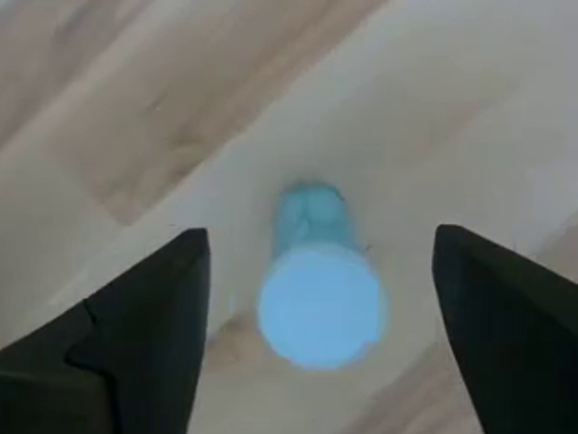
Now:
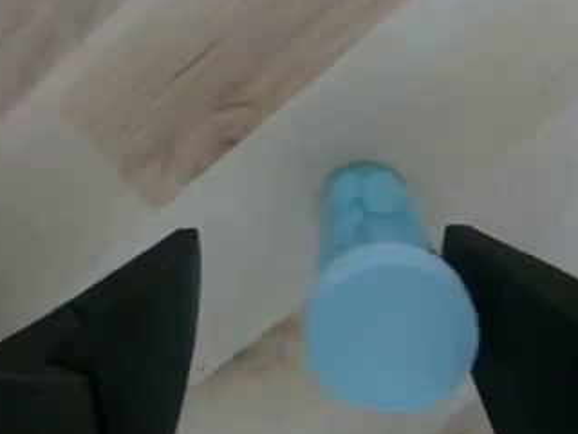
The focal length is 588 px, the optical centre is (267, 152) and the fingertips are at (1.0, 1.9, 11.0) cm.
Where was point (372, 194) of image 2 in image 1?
[315, 208]
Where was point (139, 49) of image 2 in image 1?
[109, 99]
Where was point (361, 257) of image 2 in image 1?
[296, 258]
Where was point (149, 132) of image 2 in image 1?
[116, 166]
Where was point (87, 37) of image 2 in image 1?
[65, 89]
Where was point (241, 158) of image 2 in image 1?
[195, 184]
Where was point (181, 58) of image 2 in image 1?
[142, 106]
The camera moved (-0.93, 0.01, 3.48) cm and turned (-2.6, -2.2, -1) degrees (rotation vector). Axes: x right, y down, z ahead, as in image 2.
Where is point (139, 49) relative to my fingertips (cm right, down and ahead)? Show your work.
In image 1: (109, 99)
Lens distortion: small
Corrected for the turn = (109, 99) rotated by (2.6, 2.2, 1) degrees = (133, 70)
Disparity in y = 70 − 49 = 21 px
Pixels from centre = 70 − 152 = -82 px
Depth = (focal length × move down − pixels from centre × move ahead) ÷ disparity = (588 × 0.01 − (-82) × 3.48) ÷ 21 = (5.88 − (-285.36)) ÷ 21 = 291.24 ÷ 21 = 13.9 cm
Right of the camera = (x − centre x) × depth ÷ focal length = (139 − 267) × 13.9 ÷ 588 = -3.0 cm
Down from the camera = (y − centre y) × depth ÷ focal length = (49 − 152) × 13.9 ÷ 588 = -2.4 cm
Offset = (right, down, depth) − fingertips = (-3.0, -2.4, 13.9) − (1.0, 1.9, 11.0) = (-4.0, -4.3, 2.9) cm
Between the fingers? no
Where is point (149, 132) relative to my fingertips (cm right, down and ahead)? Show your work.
In image 1: (116, 166)
Lens distortion: small
Corrected for the turn = (116, 166) rotated by (2.6, 2.2, 1) degrees = (140, 137)
Disparity in x = 140 − 149 = -9 px, too small to triangulate
Depth ≈ 14.7 cm
Right of the camera = (x − centre x) × depth ÷ focal length = (149 − 267) × 14.7 ÷ 588 = -2.9 cm
Down from the camera = (y − centre y) × depth ÷ focal length = (132 − 152) × 14.7 ÷ 588 = -0.5 cm
Offset = (right, down, depth) − fingertips = (-2.9, -0.5, 14.7) − (1.0, 1.9, 11.0) = (-3.9, -2.4, 3.7) cm
Between the fingers? no
